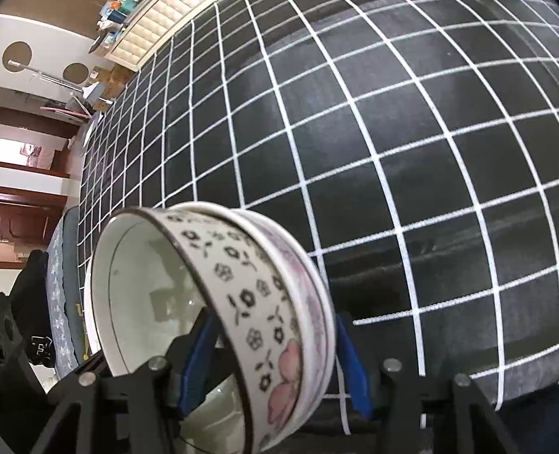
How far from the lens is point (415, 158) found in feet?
0.41

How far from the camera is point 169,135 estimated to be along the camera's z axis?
9.91 inches

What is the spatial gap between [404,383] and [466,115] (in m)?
0.15

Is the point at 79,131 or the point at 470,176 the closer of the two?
the point at 470,176

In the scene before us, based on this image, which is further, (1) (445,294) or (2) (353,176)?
(2) (353,176)

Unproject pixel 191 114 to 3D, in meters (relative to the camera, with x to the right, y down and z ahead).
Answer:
(-0.091, -0.121, 0.237)

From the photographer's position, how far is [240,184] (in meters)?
0.19

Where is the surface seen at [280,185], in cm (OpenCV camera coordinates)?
(0.0, -2.8, 16.9)

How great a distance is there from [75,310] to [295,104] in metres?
0.75

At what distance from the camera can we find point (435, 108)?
120 millimetres

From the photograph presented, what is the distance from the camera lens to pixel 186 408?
2.21 inches

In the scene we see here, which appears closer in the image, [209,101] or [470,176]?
[470,176]

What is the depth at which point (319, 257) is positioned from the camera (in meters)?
0.15

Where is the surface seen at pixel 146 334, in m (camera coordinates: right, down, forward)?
(-0.081, 0.064, 0.128)

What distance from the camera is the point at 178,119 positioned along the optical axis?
0.25m

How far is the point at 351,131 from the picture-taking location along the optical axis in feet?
0.48

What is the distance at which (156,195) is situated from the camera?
247 millimetres

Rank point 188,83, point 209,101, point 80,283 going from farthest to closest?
point 80,283, point 188,83, point 209,101

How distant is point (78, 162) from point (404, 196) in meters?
3.00

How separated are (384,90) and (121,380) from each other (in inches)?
7.91

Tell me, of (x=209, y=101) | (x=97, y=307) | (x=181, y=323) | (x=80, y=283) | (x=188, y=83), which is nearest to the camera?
(x=97, y=307)

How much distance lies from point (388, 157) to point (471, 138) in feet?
0.18

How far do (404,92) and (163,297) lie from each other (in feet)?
0.65
